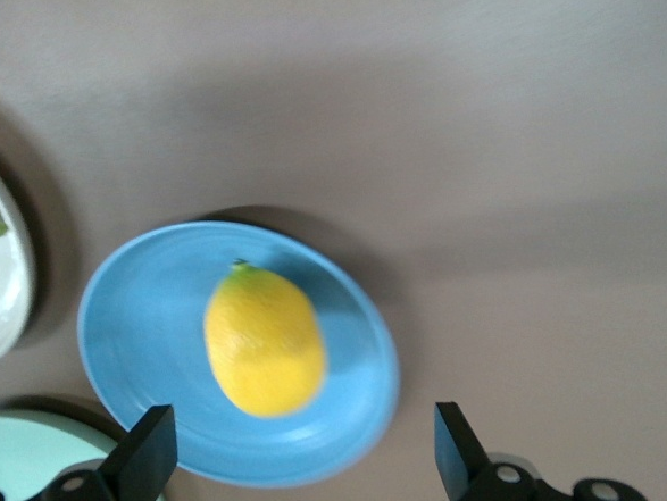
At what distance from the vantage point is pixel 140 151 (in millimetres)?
264

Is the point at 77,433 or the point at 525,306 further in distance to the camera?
the point at 77,433

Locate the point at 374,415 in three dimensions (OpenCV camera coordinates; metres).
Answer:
(0.027, 0.108, 0.288)

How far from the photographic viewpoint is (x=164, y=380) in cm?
31.4

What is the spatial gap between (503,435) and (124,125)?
1.065ft

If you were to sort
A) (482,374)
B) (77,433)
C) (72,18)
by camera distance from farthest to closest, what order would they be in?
(77,433) > (482,374) > (72,18)

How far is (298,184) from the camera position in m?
0.259

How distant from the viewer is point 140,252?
270mm

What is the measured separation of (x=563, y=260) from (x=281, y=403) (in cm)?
18.0

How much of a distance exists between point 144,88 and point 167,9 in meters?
0.044

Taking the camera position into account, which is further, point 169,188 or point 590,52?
point 169,188

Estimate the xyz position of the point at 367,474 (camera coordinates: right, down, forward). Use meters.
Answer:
(0.027, 0.176, 0.344)

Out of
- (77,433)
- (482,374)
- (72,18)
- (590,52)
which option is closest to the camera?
(590,52)

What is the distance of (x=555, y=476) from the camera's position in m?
0.320

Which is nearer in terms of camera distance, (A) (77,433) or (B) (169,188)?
(B) (169,188)

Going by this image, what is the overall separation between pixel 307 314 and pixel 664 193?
20.3cm

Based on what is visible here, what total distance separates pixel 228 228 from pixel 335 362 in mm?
112

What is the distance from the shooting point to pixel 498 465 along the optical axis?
0.109 meters

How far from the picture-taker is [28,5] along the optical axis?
23.9 cm

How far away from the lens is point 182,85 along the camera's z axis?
24.5 cm

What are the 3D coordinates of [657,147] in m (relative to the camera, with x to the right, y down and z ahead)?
(0.168, -0.054, 0.225)

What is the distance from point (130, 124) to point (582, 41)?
0.810 ft

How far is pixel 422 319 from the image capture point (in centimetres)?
28.3
